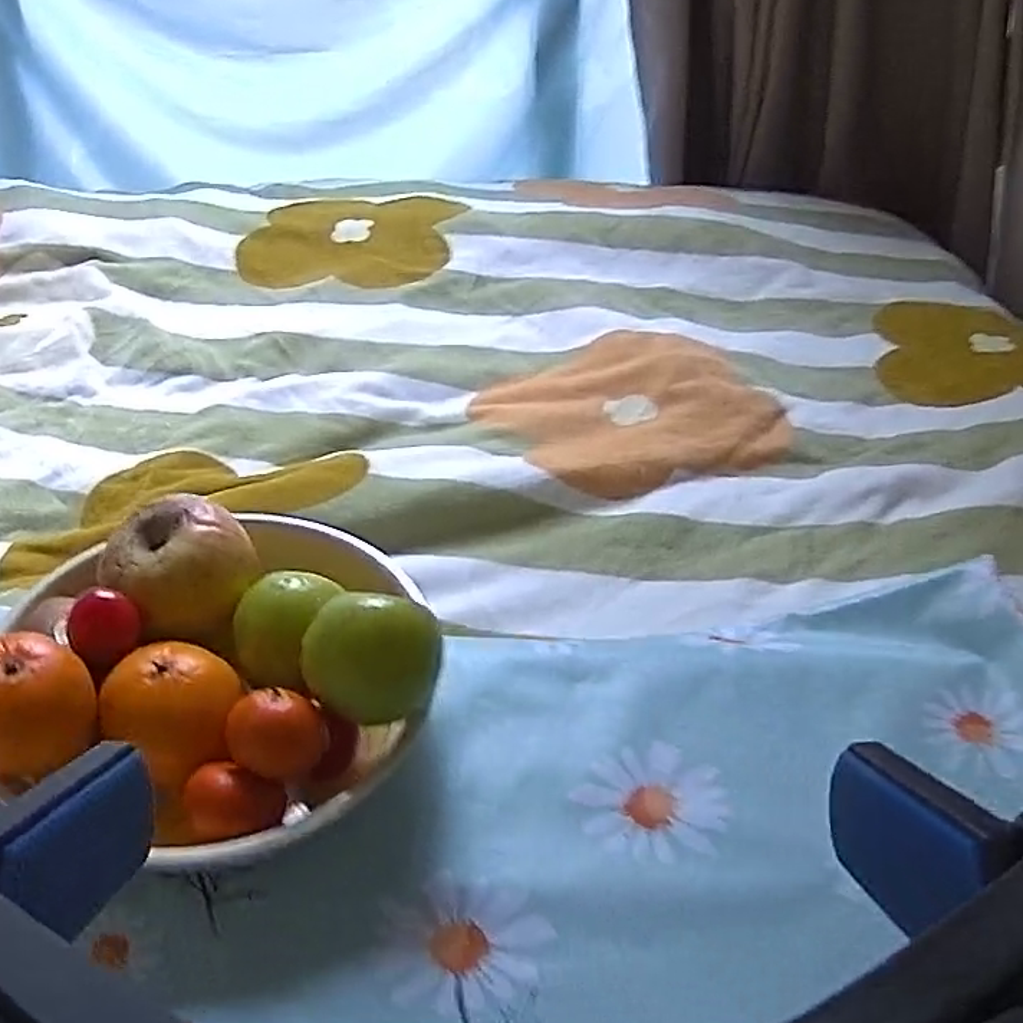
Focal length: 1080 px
Moving the light blue daisy-print cloth at [599, 851] over to the large green fruit at [368, 650] requires a horizontal shift in the frame to the left.
If the small green fruit at [280, 605] were picked up and set down at the light blue daisy-print cloth at [599, 851], it would have traveled across the image to the right.
The small green fruit at [280, 605] is the target; the vertical direction the light blue daisy-print cloth at [599, 851] needs to travel in the image is up.
